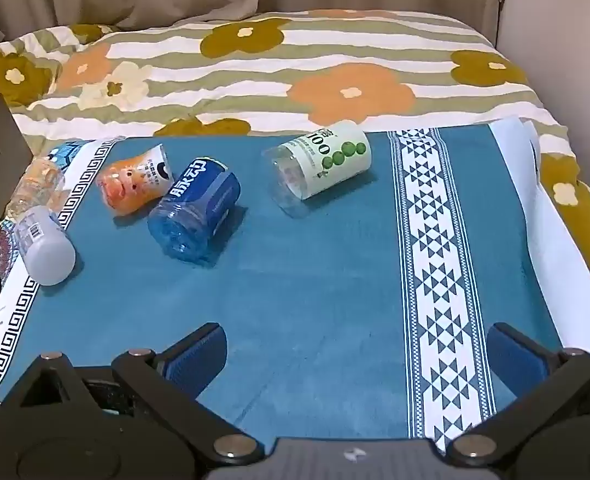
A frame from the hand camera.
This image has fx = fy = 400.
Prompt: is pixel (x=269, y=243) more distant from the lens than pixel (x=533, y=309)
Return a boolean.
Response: True

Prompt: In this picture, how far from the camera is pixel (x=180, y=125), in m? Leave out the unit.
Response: 0.885

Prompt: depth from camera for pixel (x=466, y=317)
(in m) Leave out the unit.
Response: 0.328

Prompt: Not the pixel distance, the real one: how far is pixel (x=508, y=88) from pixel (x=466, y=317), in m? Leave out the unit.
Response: 0.748

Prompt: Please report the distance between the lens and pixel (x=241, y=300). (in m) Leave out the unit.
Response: 0.364

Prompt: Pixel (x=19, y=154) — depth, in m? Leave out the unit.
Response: 0.855

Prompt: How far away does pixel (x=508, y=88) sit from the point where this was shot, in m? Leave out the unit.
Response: 0.828

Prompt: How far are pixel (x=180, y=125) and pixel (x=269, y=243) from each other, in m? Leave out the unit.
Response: 0.599

